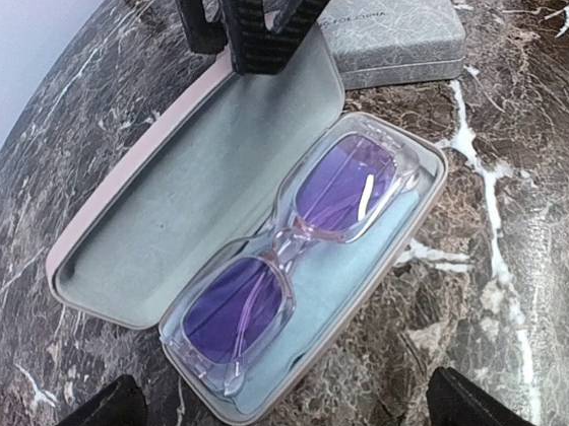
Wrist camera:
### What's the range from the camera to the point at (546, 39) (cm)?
18

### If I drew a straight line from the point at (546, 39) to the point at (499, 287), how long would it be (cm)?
18

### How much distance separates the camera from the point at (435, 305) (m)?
0.14

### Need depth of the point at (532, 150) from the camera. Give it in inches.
6

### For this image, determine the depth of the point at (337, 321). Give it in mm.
144

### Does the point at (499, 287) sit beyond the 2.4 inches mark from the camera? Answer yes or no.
yes

